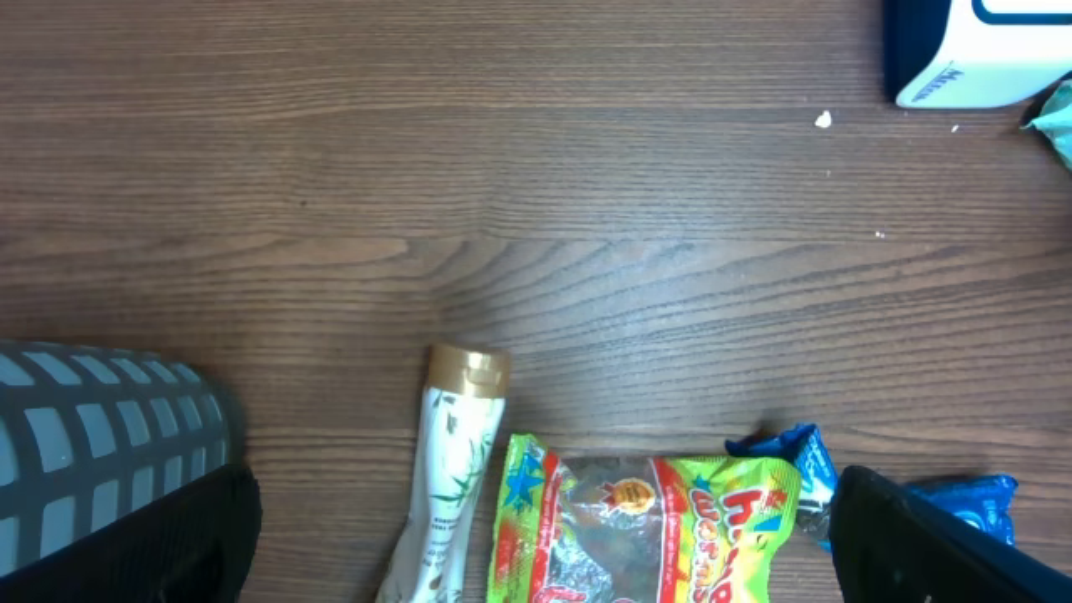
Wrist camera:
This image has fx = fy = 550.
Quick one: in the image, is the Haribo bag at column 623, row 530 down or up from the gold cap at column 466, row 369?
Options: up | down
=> down
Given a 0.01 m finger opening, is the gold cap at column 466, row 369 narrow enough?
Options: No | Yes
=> No
